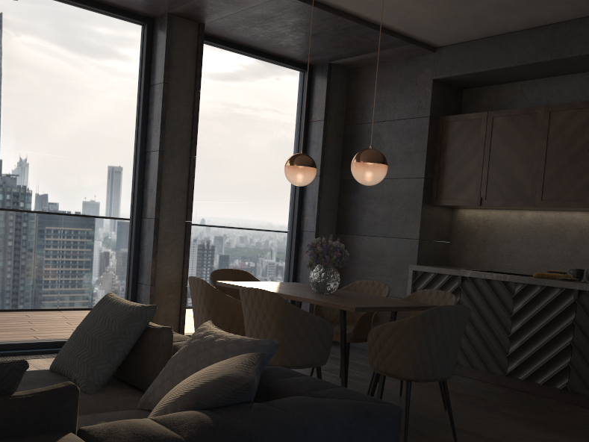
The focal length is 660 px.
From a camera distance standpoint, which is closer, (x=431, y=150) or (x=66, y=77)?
(x=66, y=77)

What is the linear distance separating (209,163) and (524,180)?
2981 mm

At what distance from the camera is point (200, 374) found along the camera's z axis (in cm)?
224

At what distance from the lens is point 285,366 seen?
12.2ft

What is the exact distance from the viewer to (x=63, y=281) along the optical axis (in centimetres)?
571

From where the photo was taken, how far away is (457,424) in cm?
421

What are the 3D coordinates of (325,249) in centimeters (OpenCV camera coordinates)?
(21, 20, 449)

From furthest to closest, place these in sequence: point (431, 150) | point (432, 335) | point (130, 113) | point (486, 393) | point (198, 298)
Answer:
1. point (431, 150)
2. point (130, 113)
3. point (486, 393)
4. point (198, 298)
5. point (432, 335)

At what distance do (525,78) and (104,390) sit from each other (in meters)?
4.83

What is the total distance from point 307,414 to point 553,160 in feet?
14.0

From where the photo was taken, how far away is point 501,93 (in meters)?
6.44

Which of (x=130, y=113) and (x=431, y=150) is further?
(x=431, y=150)

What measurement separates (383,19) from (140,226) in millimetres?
2830

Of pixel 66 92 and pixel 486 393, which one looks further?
pixel 66 92

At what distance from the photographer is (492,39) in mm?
5990

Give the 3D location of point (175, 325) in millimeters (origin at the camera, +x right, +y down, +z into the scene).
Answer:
(-1113, 979, 6108)

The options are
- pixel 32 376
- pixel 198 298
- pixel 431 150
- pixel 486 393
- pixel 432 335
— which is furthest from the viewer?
pixel 431 150

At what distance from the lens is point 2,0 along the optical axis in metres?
5.38

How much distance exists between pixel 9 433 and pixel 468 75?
5.48 meters

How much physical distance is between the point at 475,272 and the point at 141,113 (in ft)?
10.9

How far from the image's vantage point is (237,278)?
5.48 meters

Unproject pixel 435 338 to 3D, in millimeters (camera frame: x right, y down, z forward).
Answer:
(783, 652, 3601)

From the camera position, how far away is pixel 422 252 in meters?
6.48
